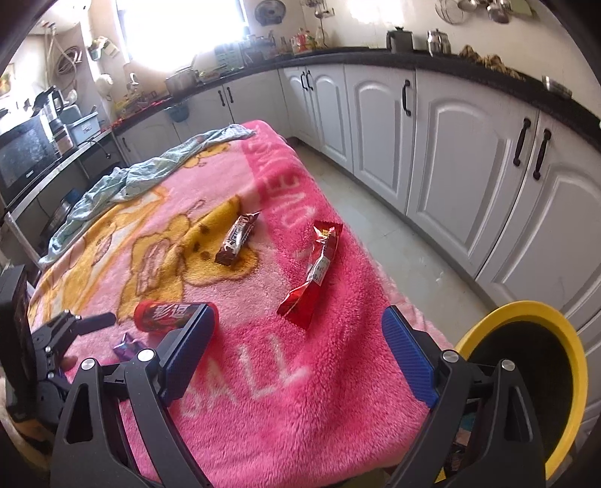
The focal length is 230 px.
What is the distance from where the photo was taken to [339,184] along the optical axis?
1288 mm

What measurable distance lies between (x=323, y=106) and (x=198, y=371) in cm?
129.5

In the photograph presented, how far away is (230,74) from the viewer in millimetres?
1251

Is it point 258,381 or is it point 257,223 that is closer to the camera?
point 258,381

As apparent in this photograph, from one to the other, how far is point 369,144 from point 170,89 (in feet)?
4.637

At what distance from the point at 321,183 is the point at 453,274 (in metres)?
0.894

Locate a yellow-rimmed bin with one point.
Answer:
[575,357]

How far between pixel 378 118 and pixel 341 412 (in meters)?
0.930

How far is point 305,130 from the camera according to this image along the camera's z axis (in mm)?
1476

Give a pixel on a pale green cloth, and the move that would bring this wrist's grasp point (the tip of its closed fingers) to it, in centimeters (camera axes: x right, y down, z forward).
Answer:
(143,176), offset (-40.4, -21.8, 35.1)

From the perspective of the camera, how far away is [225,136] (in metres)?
0.552

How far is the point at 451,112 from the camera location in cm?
44.6

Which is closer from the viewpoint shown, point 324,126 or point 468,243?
point 468,243

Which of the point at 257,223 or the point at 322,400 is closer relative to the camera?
the point at 322,400

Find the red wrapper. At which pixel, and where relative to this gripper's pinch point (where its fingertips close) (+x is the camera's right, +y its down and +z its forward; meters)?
[316, 270], offset (0.014, -0.016, 0.064)

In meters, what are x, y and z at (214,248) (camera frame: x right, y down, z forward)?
(-0.102, 0.002, 0.267)

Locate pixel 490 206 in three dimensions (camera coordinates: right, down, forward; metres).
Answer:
(0.534, -0.112, 0.470)

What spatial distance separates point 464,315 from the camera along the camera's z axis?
25.33 inches

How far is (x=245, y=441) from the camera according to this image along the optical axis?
0.120m

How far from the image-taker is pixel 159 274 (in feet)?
0.805
